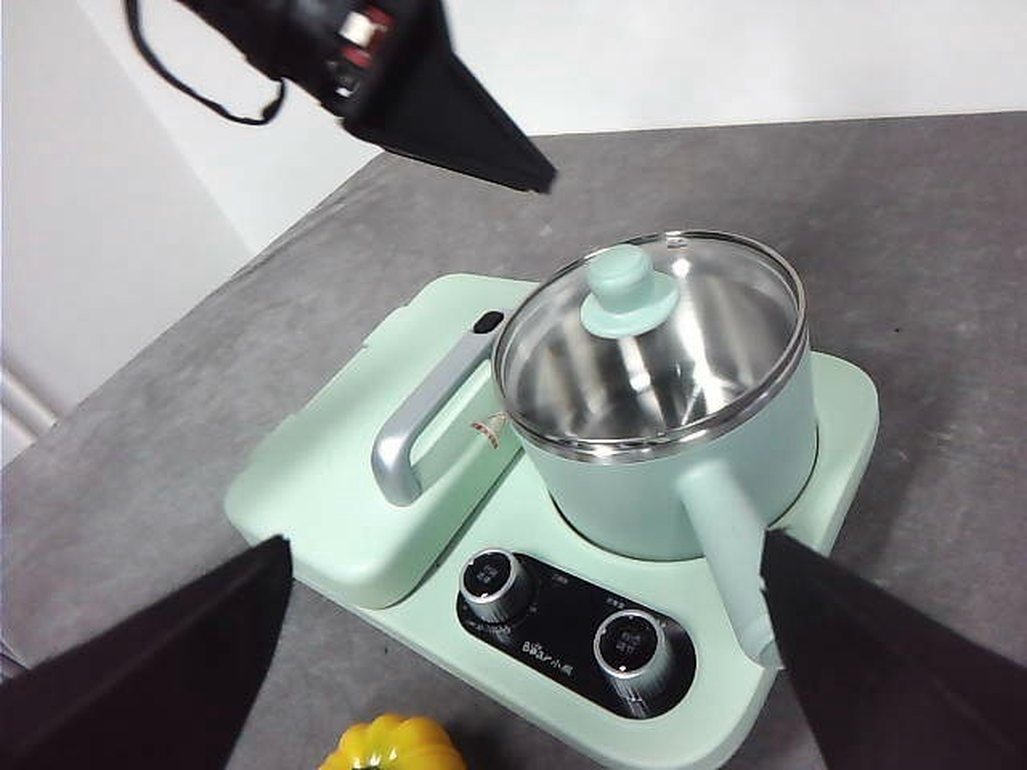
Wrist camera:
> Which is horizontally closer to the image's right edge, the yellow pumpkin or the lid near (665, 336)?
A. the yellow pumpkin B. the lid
B.
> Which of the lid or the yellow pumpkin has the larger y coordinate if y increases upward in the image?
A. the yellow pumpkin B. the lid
B.
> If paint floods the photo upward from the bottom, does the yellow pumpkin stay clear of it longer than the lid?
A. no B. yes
A.
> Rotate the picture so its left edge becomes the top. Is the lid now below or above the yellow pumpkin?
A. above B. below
B.
